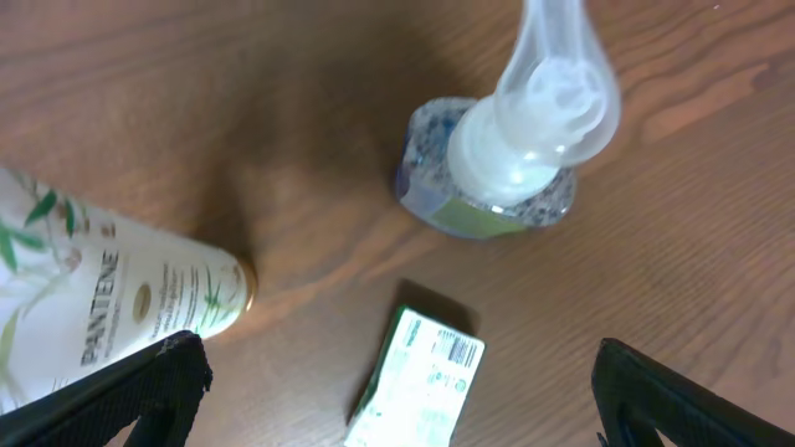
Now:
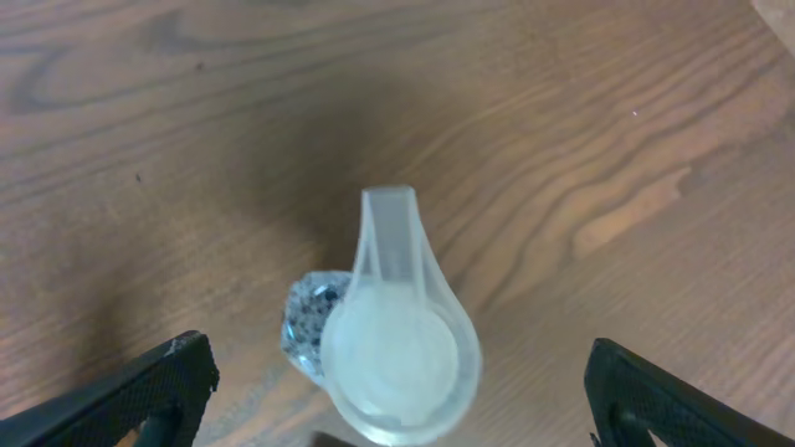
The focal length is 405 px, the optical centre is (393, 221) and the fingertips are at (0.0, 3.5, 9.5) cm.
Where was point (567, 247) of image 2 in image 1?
[635, 134]
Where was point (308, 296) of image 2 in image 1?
[430, 120]
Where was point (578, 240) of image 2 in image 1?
[647, 127]
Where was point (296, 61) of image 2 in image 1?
out of view
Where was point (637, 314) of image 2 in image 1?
[698, 200]
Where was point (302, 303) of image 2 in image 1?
[427, 126]
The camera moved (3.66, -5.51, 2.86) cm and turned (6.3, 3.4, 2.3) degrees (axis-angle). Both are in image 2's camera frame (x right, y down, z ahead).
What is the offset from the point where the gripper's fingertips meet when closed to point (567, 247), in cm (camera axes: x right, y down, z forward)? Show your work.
Same point in image 1: (635, 134)
Lens distortion: small
Without the rotation = (635, 134) rotated by (-6.3, -3.4, -2.3) degrees = (597, 173)
Disparity in y = 173 - 247 = -74 px
Pixels from centre = 173 - 221 = -48 px
Depth = (focal length * move down - pixels from centre * move ahead) / disparity = (405 * (-5.51) - (-48) * 2.86) / (-74) = (-2231.55 - (-137.28)) / (-74) = -2094.27 / (-74) = 28.3 cm
Right of the camera = (x - centre x) * depth / focal length = (567 - 393) * 28.3 / 405 = 12.2 cm
Down from the camera = (y - centre y) * depth / focal length = (247 - 221) * 28.3 / 405 = 1.8 cm
From the fingertips = (right, down, depth) - fingertips = (12.2, 1.8, 28.3) - (0.0, 3.5, 9.5) = (12.2, -1.7, 18.8) cm
Would closing now pinch that exact spot? no
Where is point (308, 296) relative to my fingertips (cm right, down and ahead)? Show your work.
Same point in image 1: (430, 120)
Lens distortion: small
Without the rotation = (430, 120) rotated by (-6.3, -3.4, -2.3) degrees = (402, 166)
Disparity in y = 166 - 296 = -130 px
Pixels from centre = 166 - 221 = -55 px
Depth = (focal length * move down - pixels from centre * move ahead) / disparity = (405 * (-5.51) - (-55) * 2.86) / (-130) = (-2231.55 - (-157.3)) / (-130) = -2074.25 / (-130) = 16.0 cm
Right of the camera = (x - centre x) * depth / focal length = (308 - 393) * 16.0 / 405 = -3.4 cm
Down from the camera = (y - centre y) * depth / focal length = (296 - 221) * 16.0 / 405 = 3.0 cm
From the fingertips = (right, down, depth) - fingertips = (-3.4, 3.0, 16.0) - (0.0, 3.5, 9.5) = (-3.4, -0.5, 6.5) cm
Would closing now pinch that exact spot? no
